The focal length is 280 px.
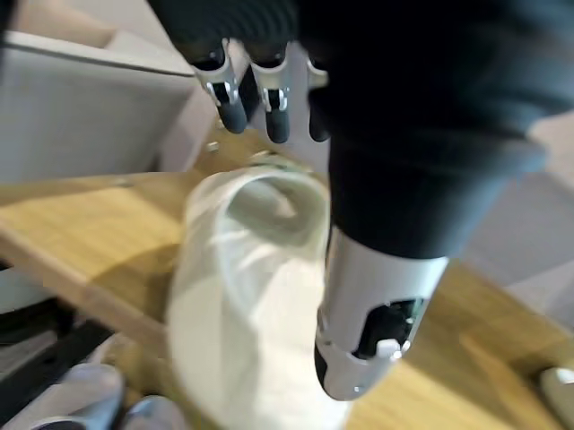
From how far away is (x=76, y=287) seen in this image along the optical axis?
0.16 m

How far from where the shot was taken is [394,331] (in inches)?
3.20

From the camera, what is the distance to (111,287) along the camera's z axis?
169 mm

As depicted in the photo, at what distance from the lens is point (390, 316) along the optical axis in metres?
0.08

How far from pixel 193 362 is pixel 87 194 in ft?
0.56

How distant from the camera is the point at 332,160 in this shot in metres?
0.07

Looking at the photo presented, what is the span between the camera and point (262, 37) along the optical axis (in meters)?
0.07

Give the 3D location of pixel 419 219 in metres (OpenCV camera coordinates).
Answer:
(0.028, -0.003, 0.063)

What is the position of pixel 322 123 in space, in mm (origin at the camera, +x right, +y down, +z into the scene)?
(7, -26, 67)

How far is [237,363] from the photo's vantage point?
0.14 m

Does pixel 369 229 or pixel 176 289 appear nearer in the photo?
pixel 369 229

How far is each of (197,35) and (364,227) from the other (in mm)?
74

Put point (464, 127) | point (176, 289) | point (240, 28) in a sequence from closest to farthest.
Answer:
point (464, 127)
point (240, 28)
point (176, 289)

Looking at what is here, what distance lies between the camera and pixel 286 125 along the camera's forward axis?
0.19 m

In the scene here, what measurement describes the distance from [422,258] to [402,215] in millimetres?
14

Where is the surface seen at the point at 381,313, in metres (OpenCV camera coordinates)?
(0.025, 0.023, 0.079)

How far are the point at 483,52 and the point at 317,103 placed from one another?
1.26 inches

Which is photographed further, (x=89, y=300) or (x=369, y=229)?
(x=89, y=300)

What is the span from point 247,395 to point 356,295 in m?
0.10

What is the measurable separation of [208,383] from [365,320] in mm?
100

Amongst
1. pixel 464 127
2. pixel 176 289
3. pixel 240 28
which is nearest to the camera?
pixel 464 127

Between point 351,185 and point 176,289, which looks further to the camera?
point 176,289

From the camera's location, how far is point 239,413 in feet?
0.45
